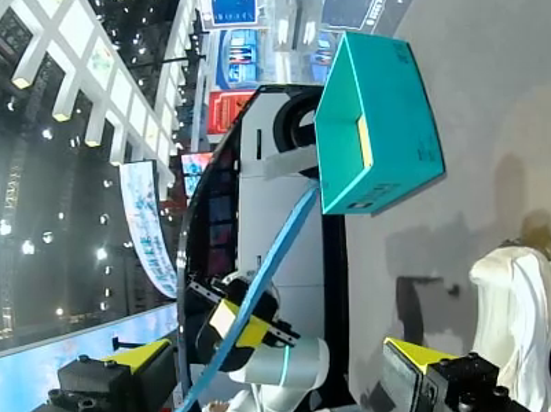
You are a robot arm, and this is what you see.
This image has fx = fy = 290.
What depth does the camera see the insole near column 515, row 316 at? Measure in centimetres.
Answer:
18.4 centimetres
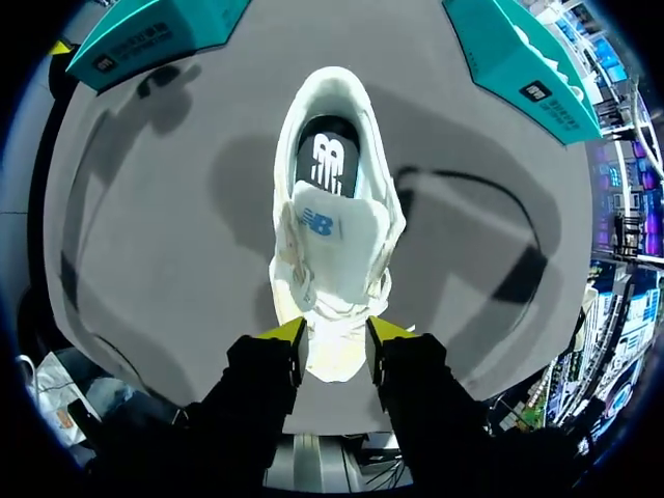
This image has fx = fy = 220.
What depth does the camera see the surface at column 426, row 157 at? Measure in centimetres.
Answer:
24.8 centimetres
